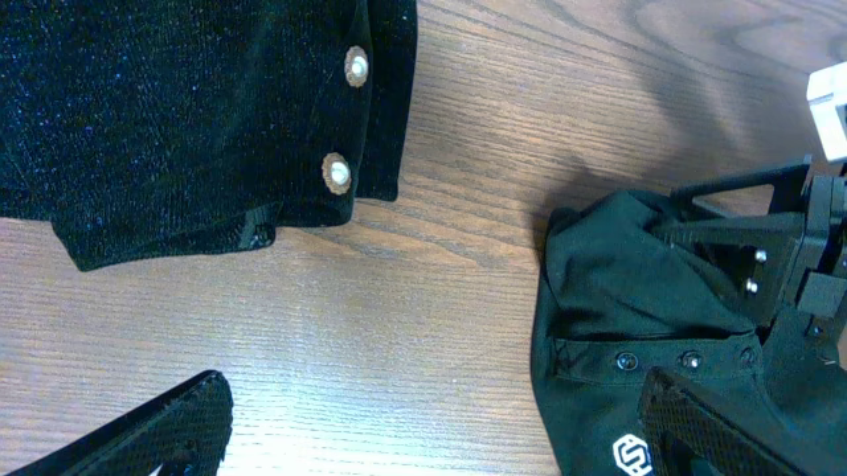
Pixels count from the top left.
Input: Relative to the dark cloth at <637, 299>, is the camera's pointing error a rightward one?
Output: No
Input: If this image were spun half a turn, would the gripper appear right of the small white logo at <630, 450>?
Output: Yes
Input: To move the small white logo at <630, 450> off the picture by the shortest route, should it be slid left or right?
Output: Right
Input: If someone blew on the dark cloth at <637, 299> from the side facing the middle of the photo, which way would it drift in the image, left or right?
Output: Right
